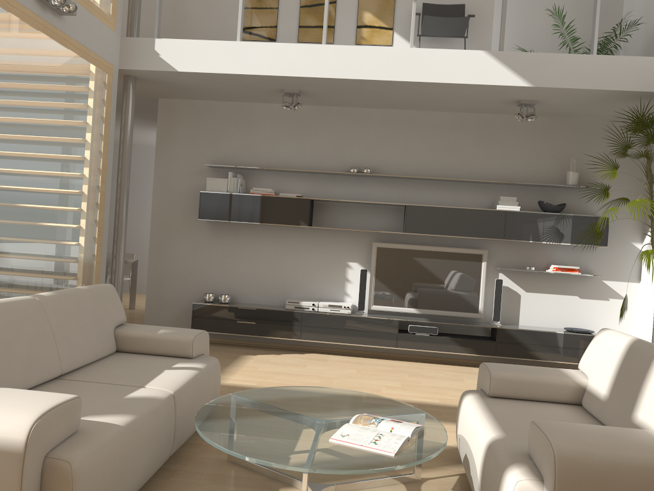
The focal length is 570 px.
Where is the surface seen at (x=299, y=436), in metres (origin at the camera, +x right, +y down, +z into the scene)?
(-0.12, 0.84, 2.48)

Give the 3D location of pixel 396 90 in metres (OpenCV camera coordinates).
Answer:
(0.66, -1.48, 5.41)

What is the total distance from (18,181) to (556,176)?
506 centimetres

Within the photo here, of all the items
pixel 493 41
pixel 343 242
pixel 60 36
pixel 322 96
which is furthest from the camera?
pixel 493 41

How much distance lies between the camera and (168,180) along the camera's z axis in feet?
21.0

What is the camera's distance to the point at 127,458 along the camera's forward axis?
232cm

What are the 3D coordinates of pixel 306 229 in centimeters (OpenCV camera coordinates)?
(-23, -18, 628)

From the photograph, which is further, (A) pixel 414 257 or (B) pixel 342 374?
(A) pixel 414 257

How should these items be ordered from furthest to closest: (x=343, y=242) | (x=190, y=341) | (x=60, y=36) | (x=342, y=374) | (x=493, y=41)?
1. (x=493, y=41)
2. (x=343, y=242)
3. (x=342, y=374)
4. (x=60, y=36)
5. (x=190, y=341)

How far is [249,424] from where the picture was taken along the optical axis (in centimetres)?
260

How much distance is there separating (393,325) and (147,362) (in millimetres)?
3064

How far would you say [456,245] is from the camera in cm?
613

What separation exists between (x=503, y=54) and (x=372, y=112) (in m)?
1.62

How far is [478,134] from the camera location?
240 inches

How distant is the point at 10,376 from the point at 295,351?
3803mm

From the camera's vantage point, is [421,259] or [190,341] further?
[421,259]

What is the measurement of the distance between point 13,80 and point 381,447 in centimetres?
341

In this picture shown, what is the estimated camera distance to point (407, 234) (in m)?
6.05

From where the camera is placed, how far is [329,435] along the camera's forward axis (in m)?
2.53

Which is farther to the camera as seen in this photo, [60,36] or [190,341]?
[60,36]

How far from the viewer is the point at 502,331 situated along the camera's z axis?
5.80m

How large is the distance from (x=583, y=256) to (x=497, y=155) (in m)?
1.40

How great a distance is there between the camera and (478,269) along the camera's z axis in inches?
237
